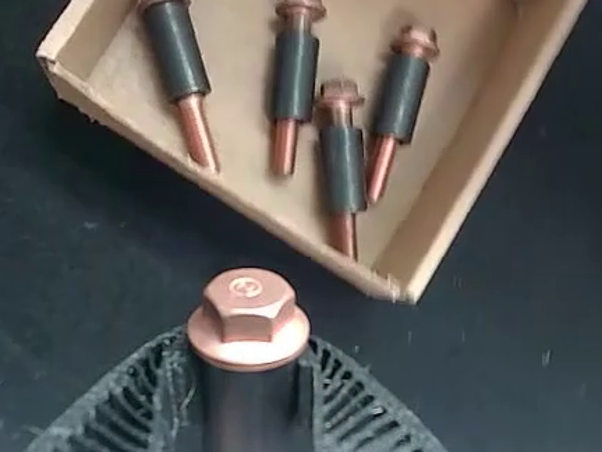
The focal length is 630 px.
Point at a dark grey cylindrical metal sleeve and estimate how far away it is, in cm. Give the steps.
Pixel: (169, 20)
Opposite edges: (162, 1), (188, 94)
Apparent size = √((188 − 162)² + (94 − 1)²) = 97 px
True size ≈ 3.8 cm
Depth = focal length × true size / apparent size = 630 × 3.8 / 97 = 24.7 cm
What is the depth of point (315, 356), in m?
0.12
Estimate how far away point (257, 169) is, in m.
0.28
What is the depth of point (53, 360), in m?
0.26
